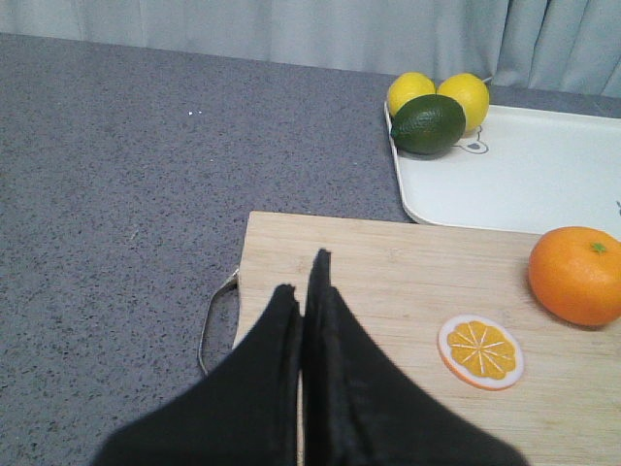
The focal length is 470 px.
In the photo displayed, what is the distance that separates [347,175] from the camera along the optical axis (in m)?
0.503

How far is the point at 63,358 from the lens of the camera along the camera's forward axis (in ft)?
1.012

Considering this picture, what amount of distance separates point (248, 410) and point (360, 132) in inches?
20.88

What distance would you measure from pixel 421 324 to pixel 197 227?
20.5cm

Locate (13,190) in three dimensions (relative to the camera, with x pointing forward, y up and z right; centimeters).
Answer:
(42.8, 1.8, -26.6)

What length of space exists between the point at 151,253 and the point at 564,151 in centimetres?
49.0

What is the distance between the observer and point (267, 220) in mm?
409

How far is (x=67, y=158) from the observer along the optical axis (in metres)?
0.474

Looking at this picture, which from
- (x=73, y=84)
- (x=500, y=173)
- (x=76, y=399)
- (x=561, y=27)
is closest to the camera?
(x=76, y=399)

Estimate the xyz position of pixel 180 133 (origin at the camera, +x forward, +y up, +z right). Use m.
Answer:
(0.532, 0.087, -0.145)

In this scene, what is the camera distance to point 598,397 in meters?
0.313

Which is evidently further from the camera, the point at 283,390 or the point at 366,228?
the point at 366,228

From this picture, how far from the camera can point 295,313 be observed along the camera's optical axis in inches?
4.46

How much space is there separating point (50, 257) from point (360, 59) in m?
0.510

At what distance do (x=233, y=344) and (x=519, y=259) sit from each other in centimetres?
25.3

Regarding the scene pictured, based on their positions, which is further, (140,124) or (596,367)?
(140,124)

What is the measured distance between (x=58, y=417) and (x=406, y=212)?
317 mm

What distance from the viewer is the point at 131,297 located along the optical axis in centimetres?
35.1

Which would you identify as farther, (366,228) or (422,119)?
(422,119)

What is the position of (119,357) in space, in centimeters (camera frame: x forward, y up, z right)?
(31.3, -9.6, -12.5)

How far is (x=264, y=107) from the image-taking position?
60.1 cm

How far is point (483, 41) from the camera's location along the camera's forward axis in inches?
26.92

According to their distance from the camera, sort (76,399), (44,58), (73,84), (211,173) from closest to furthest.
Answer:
(76,399)
(211,173)
(73,84)
(44,58)
